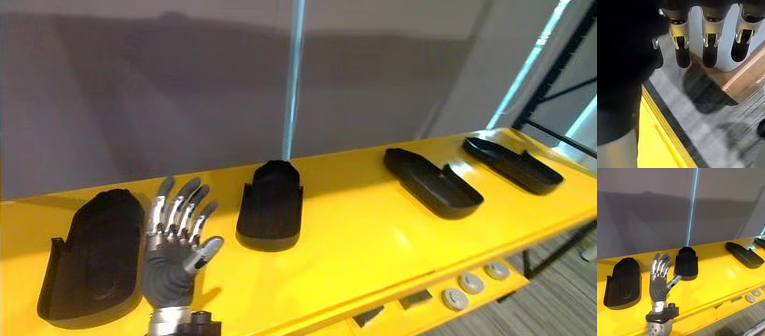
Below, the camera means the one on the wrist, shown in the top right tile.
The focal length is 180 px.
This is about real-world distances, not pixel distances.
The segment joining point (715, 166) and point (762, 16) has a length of 52.8 centimeters.
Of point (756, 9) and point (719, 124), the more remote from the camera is point (719, 124).
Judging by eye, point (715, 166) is 53.2 centimeters from the camera.
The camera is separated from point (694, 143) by 58.3 centimeters.
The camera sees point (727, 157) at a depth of 52.2 centimeters.
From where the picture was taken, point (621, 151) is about 7.3 centimeters away.
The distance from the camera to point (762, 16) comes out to 9.7 centimeters.
